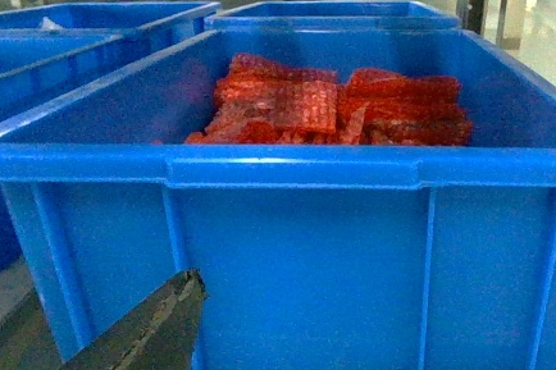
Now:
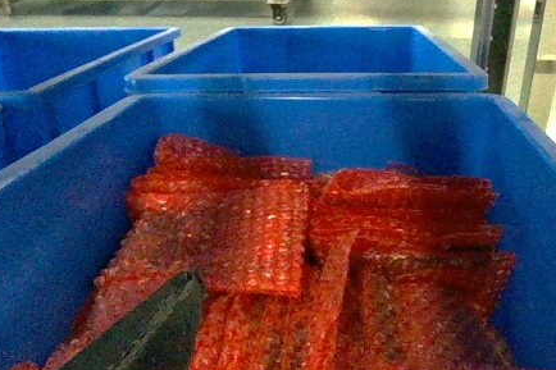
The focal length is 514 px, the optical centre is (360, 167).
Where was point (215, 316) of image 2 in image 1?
[286, 135]
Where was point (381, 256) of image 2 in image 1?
[384, 122]
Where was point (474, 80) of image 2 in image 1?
[450, 21]
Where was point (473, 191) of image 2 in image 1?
[446, 84]
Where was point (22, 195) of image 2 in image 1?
[172, 63]
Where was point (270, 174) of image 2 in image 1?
[309, 80]
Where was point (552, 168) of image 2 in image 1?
[489, 53]
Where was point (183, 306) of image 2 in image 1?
on the gripper
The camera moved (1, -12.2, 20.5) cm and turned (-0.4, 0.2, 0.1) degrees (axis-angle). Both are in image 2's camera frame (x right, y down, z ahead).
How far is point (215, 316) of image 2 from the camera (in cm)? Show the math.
Same point in image 1: (286, 135)
Lens distortion: small
With the camera's turn undone = (286, 135) rotated by (0.4, -0.2, -0.1) degrees = (284, 132)
Parallax in y = 132 - 316 = -184 px
Pixels from centre = 132 - 167 = -35 px
Depth = (focal length · move down - pixels from centre · move ahead) / parallax = (514 · (-12.2) - (-35) · 20.5) / (-184) = (-6270.8 - (-717.5)) / (-184) = -5553.3 / (-184) = 30.2 cm
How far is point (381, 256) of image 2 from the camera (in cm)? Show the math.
Same point in image 1: (384, 122)
Lens distortion: small
With the camera's turn undone = (384, 122) rotated by (0.4, -0.2, -0.1) degrees = (382, 118)
Parallax in y = 118 - 256 = -138 px
Pixels from centre = 118 - 167 = -49 px
Depth = (focal length · move down - pixels from centre · move ahead) / parallax = (514 · (-12.2) - (-49) · 20.5) / (-138) = (-6270.8 - (-1004.5)) / (-138) = -5266.3 / (-138) = 38.2 cm
